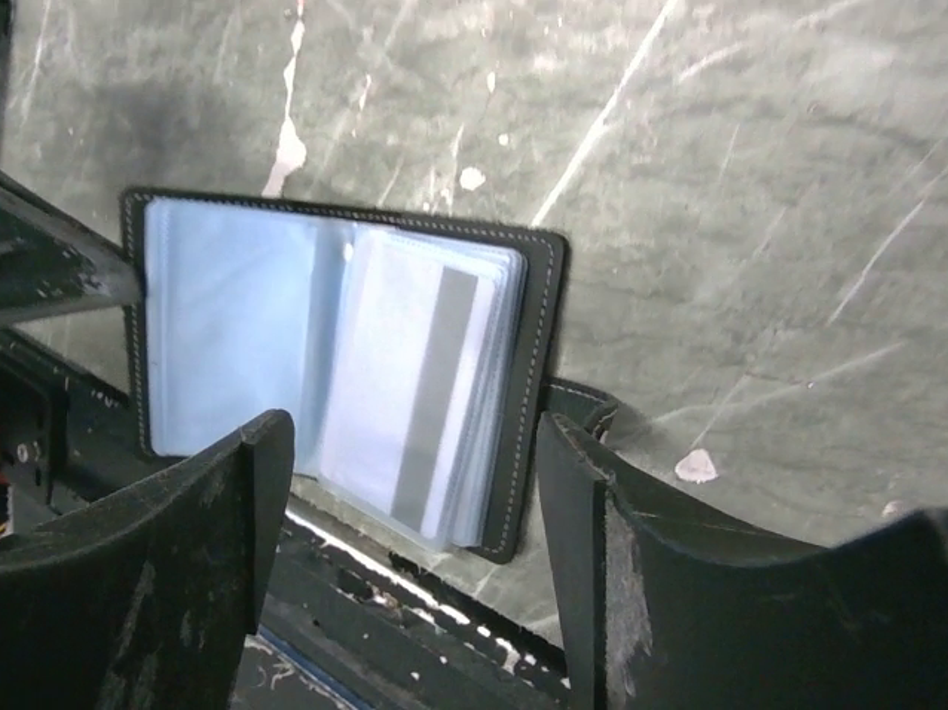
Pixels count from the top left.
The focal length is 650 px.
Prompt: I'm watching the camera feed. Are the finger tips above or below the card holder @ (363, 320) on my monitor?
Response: below

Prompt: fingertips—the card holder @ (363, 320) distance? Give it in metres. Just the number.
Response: 0.08

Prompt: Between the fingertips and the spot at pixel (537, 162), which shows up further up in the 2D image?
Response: the spot at pixel (537, 162)

